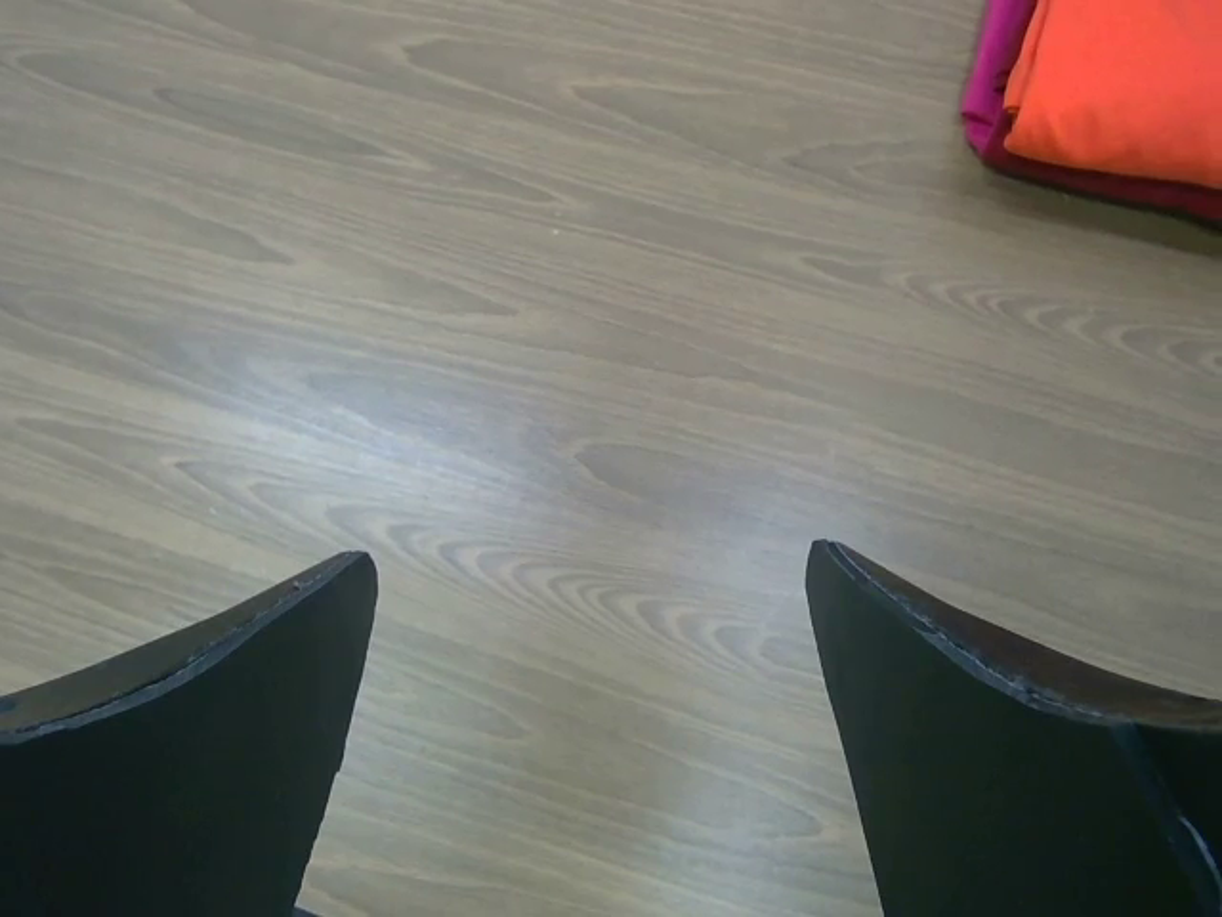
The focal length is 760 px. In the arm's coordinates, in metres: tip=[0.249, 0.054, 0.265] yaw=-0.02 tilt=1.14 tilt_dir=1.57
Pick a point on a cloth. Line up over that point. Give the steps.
Cloth: pixel (1114, 90)
Spot straight below the gripper: (628, 626)
Gap right in the picture ≈ 0.234 m
Gap up in the picture ≈ 0.238 m
Picture right, in the arm's axes = (cos(yaw), sin(yaw)) = (cos(-0.02), sin(-0.02)) = (1.000, -0.020)
Picture up, in the arm's axes = (-sin(yaw), cos(yaw)) = (0.020, 1.000)
Move = gap right · picture right + gap up · picture up = 0.234 · (1.000, -0.020) + 0.238 · (0.020, 1.000) = (0.239, 0.233) m
Target = tip + move = (0.249, 0.054) + (0.239, 0.233) = (0.488, 0.287) m
Length of the move = √(0.239² + 0.233²) = 0.334 m
Lined up already (within 0.02 m)? 0.334 ≥ 0.02, so no
